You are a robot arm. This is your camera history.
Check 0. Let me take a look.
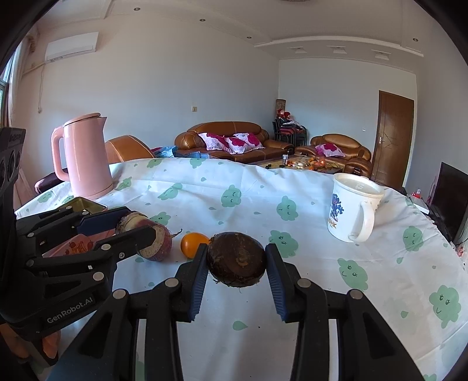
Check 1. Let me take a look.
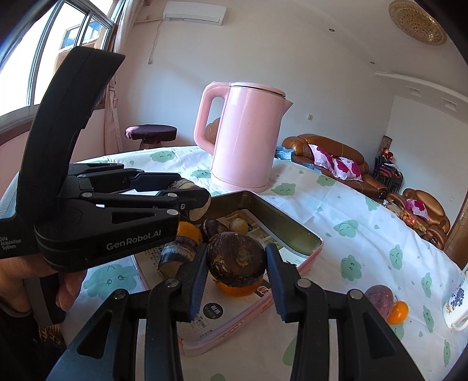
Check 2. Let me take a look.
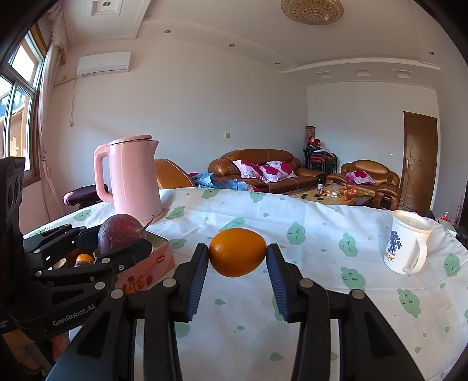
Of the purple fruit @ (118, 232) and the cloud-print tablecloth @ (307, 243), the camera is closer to the purple fruit.
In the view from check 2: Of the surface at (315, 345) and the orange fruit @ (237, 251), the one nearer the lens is the surface at (315, 345).
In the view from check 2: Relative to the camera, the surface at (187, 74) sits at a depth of 2227 mm.
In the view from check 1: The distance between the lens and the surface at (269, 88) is 286 mm.
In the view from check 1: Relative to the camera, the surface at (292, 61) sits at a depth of 1995 mm.
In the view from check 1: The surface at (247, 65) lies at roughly 1946 mm from the camera.
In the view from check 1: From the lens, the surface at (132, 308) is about 60 mm away.
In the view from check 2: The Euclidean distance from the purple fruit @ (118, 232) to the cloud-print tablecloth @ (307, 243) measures 333 mm.
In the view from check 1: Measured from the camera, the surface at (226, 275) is 97 mm away.
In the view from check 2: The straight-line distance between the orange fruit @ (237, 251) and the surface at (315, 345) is 77 mm.
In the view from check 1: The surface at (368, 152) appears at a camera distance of 3137 mm.
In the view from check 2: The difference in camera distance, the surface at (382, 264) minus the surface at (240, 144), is -2887 mm.
